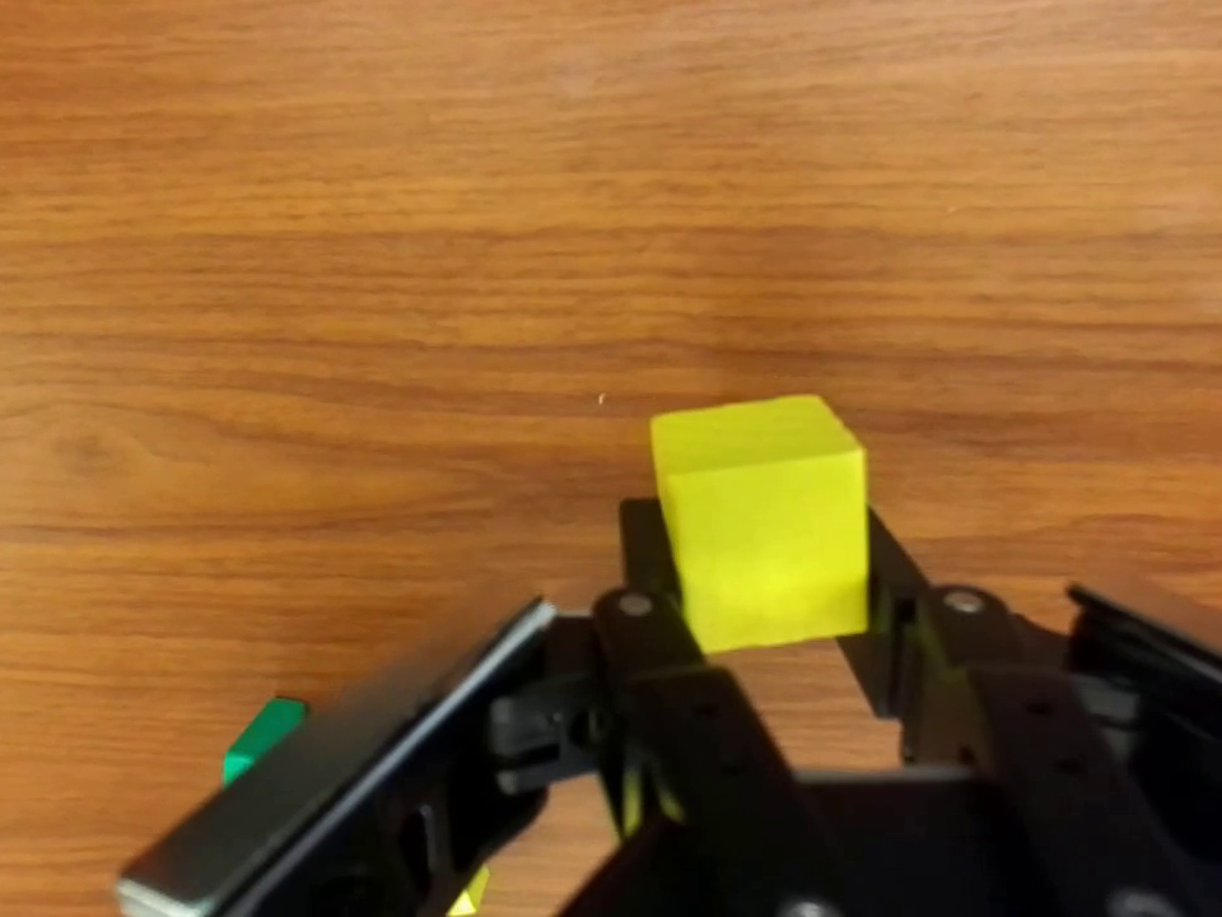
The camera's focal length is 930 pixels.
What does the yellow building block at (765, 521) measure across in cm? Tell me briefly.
Something like 3.1cm.
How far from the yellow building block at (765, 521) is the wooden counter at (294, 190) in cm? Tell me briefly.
Estimated: 15.7cm.
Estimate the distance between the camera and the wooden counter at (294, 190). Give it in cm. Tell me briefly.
The depth is 23.4cm.
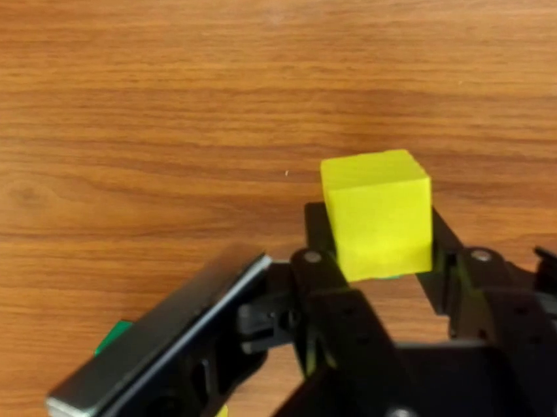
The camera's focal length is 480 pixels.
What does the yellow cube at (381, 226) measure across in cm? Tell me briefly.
Something like 3.1cm.
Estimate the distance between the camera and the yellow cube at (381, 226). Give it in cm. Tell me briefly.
The depth is 14.3cm.
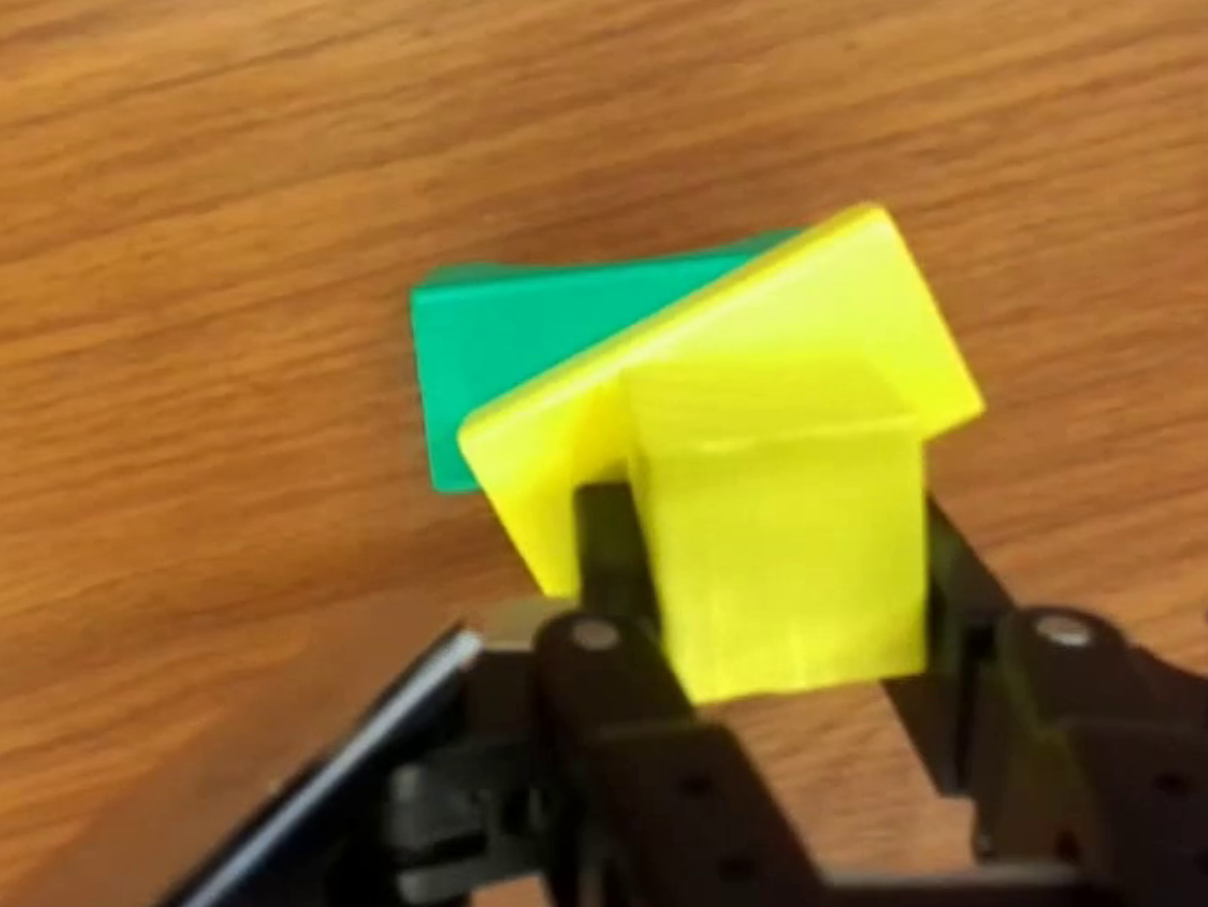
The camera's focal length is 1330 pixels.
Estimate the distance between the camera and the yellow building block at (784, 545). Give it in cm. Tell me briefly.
The depth is 14.3cm.
